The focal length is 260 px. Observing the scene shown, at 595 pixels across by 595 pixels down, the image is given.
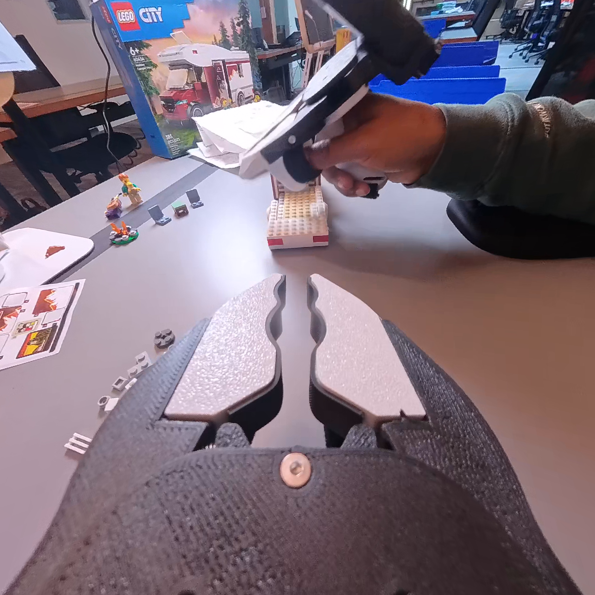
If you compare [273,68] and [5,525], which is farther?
[273,68]

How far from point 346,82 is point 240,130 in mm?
362

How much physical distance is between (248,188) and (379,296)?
0.944 feet

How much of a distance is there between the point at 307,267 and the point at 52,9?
563.3cm

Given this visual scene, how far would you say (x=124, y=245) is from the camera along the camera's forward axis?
0.316 metres

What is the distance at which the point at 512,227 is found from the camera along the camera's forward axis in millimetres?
250

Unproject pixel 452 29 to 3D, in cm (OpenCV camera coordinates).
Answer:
(147.0, -256.1, 239.4)

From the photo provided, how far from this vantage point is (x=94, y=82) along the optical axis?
161.7 centimetres

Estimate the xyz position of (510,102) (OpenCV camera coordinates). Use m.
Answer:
(0.173, -0.159, 0.206)

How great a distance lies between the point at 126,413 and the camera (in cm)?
6.4

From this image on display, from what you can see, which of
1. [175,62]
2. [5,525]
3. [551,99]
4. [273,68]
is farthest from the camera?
[273,68]

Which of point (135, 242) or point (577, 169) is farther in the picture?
point (135, 242)

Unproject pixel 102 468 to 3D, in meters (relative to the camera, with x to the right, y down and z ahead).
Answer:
(-0.041, 0.035, 0.054)

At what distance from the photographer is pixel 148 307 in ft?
0.787

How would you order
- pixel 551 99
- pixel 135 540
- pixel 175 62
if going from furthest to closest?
pixel 175 62, pixel 551 99, pixel 135 540

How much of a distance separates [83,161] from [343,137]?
2.162 m

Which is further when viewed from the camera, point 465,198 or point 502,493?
point 465,198

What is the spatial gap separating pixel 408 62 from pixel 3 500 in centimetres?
36.8

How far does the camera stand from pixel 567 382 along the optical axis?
16.5 centimetres

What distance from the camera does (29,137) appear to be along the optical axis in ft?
3.379

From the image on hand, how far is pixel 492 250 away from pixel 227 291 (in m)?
0.263

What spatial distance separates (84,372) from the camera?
19.7 centimetres

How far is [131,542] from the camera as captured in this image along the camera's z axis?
41 millimetres
